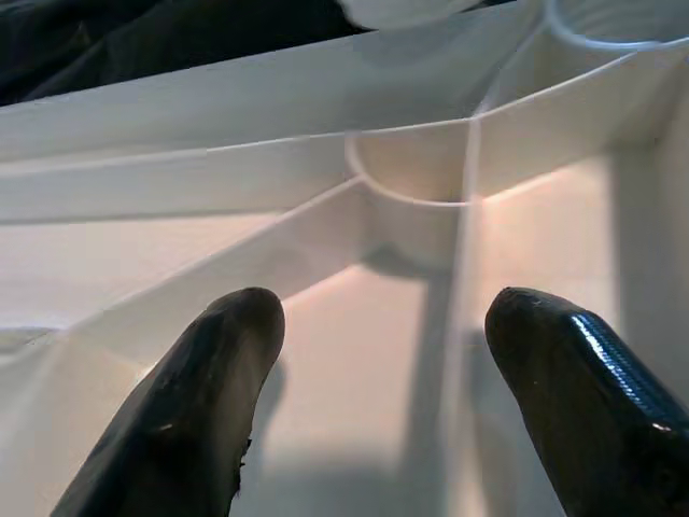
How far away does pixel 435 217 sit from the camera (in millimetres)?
131

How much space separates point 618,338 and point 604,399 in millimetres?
14

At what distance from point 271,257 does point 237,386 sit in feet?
0.251

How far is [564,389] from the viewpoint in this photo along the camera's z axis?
0.070 meters

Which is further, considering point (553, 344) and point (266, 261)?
point (266, 261)

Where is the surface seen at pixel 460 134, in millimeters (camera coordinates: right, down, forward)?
(33, -37, 130)

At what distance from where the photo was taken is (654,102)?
5.23 inches

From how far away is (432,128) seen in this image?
131 mm

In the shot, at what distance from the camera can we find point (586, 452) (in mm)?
65

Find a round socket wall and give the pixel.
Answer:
(416, 193)

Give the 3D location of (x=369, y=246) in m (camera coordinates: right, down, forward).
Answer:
(0.007, -0.004, 0.146)

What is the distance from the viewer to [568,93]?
0.133 m

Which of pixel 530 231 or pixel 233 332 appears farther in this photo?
pixel 530 231

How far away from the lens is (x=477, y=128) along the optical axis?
13.6 cm

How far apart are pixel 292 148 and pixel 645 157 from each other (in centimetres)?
11.8

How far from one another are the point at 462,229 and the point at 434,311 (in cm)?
2.6

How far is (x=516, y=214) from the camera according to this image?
14.6cm

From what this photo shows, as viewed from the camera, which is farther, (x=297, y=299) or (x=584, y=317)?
(x=297, y=299)
